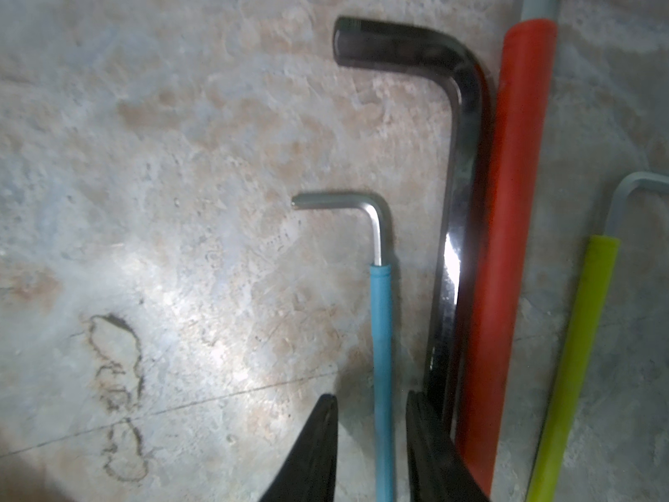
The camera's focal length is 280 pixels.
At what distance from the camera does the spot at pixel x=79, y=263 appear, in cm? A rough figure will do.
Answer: Approximately 9 cm.
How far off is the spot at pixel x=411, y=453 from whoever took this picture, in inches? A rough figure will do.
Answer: Approximately 4 in.
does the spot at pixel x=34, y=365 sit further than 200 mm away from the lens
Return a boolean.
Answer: False
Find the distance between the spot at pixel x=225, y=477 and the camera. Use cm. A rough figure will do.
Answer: Approximately 11 cm.
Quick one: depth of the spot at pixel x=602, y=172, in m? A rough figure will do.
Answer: Approximately 0.09 m.
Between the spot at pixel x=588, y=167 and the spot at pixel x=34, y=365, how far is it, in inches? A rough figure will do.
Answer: Approximately 7 in.
